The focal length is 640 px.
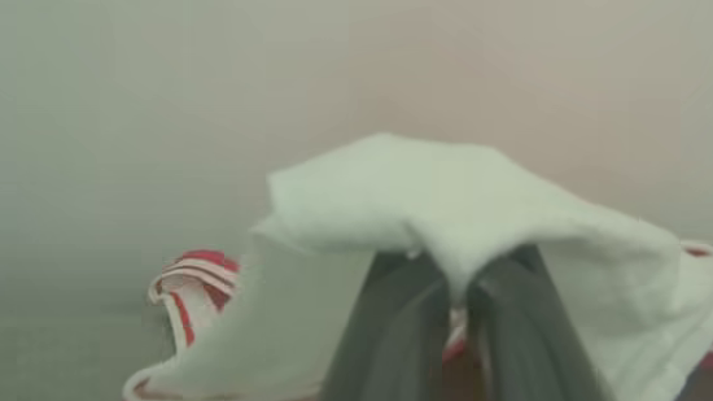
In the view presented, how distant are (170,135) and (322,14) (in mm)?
118

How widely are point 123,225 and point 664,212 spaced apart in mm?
445

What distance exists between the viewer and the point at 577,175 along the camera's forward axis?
0.495 m

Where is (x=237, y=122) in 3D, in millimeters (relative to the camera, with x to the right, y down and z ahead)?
(-73, -49, 399)

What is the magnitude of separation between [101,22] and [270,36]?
91 millimetres

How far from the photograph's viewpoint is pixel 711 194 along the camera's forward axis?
1.805 ft

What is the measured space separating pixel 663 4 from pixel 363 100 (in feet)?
0.774

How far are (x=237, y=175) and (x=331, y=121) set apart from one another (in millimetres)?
70

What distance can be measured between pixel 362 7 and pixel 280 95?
0.246 feet

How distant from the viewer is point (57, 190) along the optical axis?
394mm

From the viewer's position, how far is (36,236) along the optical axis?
40.6 cm

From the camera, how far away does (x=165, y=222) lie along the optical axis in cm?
42.4

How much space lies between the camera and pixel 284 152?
41.7 cm

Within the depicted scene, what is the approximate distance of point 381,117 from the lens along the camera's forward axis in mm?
421

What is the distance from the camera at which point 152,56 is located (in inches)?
14.39

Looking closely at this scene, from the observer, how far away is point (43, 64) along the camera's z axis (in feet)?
1.161

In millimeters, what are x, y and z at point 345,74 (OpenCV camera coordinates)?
(-7, -81, 399)

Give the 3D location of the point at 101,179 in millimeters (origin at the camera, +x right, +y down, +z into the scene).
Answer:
(-153, -13, 398)
